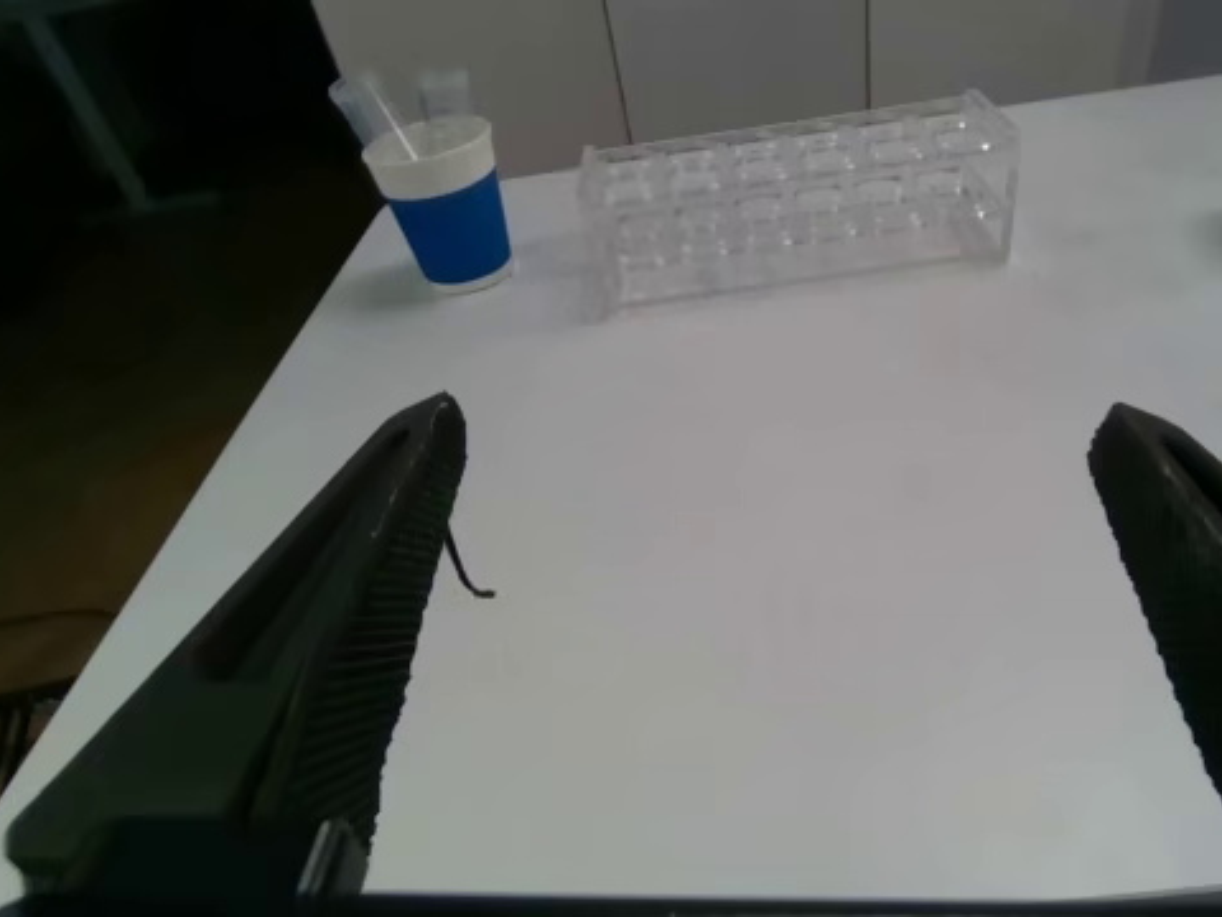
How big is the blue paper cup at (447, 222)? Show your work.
Actual size ≈ 10.0 cm
Edges: (423, 125), (464, 291)
Apparent size = √((464 − 423)² + (291 − 125)²) = 171 px
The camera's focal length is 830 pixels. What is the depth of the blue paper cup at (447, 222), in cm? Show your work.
Distance = focal length × actual size ÷ apparent size = 830 × 10.0 ÷ 171 = 48.5 cm
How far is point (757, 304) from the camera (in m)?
0.47
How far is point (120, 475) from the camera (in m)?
1.81
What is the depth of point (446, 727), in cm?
28.9
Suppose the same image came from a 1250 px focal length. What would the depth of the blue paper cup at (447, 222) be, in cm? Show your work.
Distance = focal length × actual size ÷ apparent size = 1250 × 10.0 ÷ 171 = 73.1 cm
